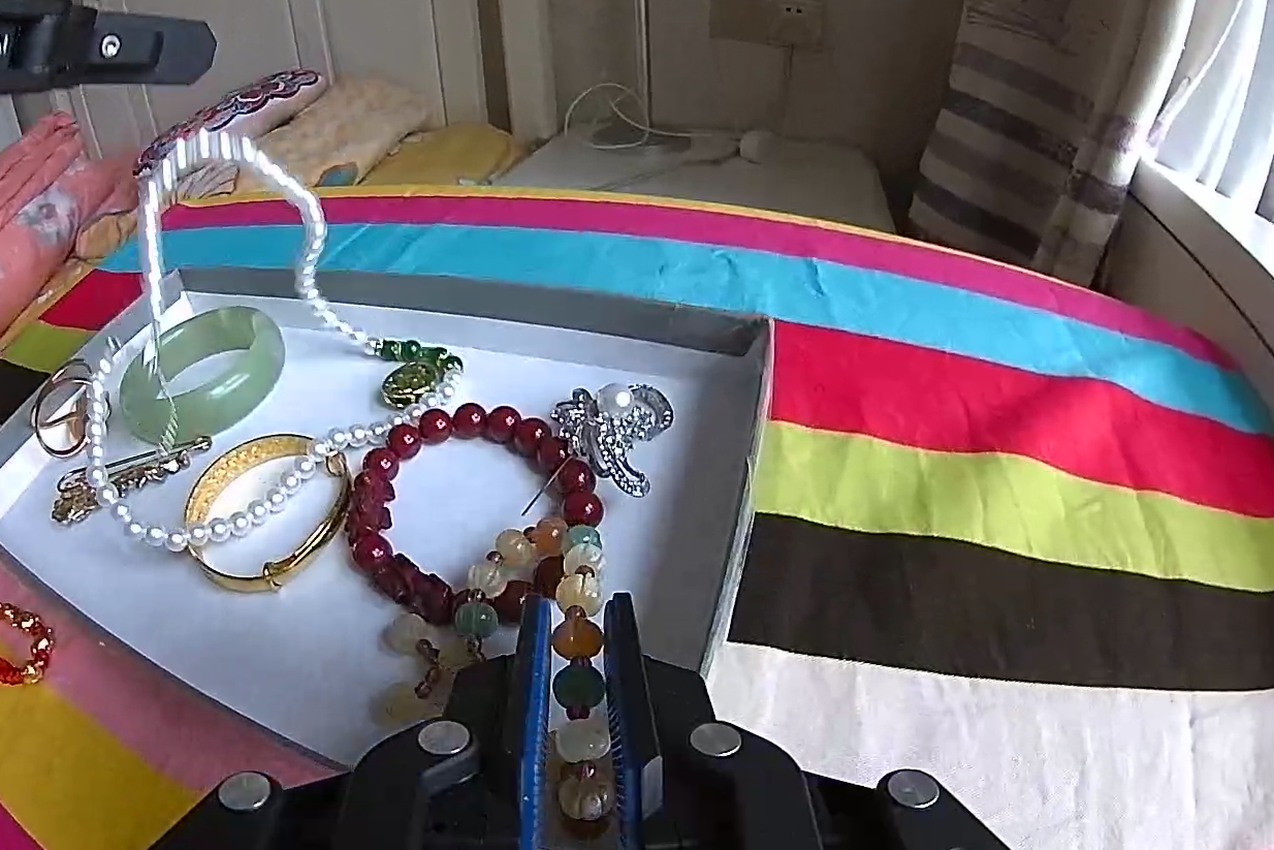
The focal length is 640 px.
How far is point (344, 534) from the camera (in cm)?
18.3
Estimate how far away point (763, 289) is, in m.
0.27
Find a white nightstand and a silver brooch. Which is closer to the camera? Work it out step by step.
White nightstand: at (827, 181), depth ≈ 74.7 cm
Silver brooch: at (604, 423), depth ≈ 19.0 cm
Comparison: 19.0 < 74.7
Closer to the camera: silver brooch
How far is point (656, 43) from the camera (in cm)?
85.2
